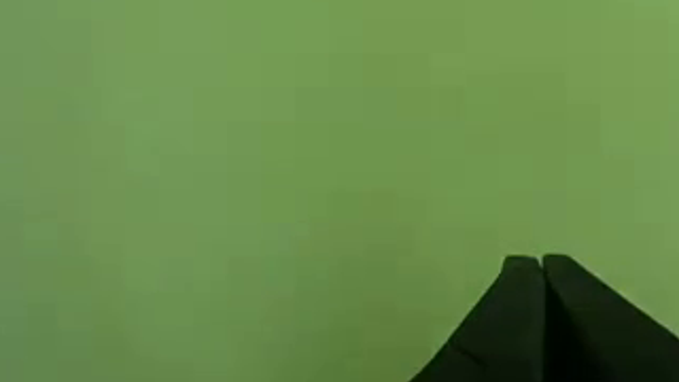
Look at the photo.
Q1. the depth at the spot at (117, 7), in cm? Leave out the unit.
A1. 15.0

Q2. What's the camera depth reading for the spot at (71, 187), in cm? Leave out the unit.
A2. 13.7

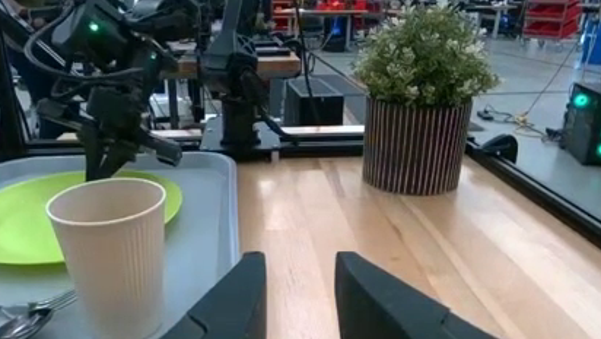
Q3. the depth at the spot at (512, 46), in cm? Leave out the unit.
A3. 507.5

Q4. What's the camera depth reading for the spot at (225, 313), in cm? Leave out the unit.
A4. 7.2

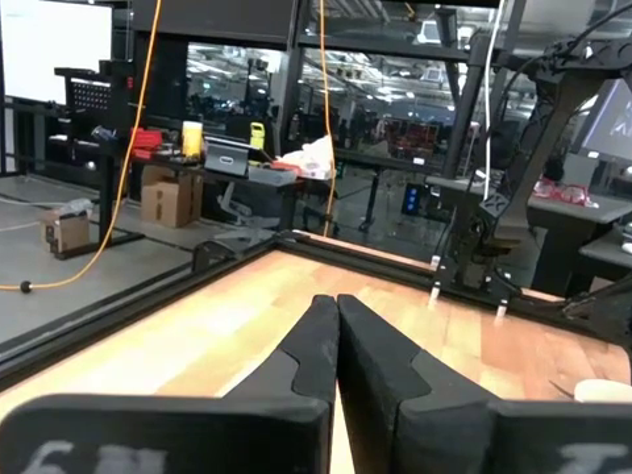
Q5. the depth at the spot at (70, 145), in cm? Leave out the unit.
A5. 212.9

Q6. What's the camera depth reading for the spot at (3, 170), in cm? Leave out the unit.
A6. 355.5

